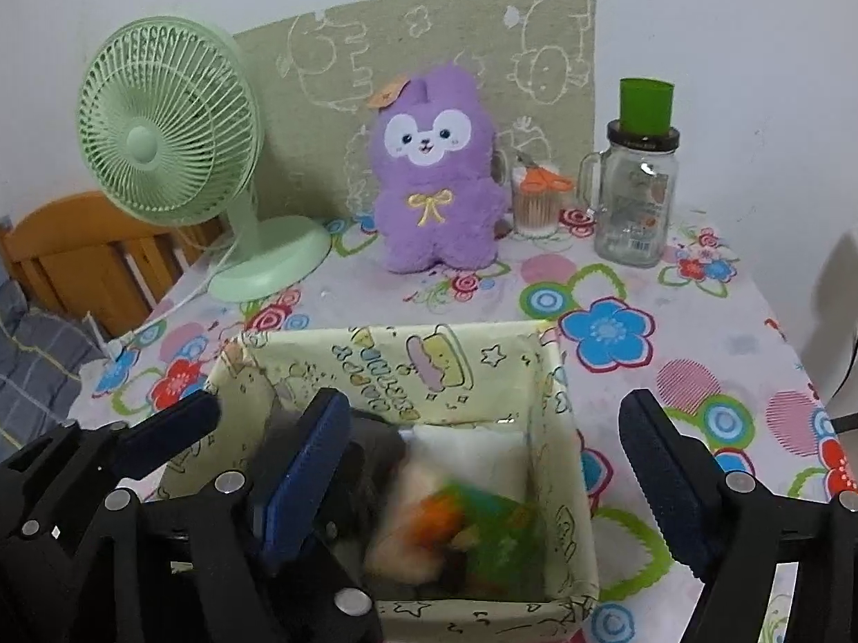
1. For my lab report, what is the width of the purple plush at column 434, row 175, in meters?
around 0.121 m
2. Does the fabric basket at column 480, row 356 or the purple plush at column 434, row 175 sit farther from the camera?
the purple plush
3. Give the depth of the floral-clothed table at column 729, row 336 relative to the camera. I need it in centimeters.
around 33.3 cm
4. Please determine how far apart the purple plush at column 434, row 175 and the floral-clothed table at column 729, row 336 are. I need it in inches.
around 12.5 in
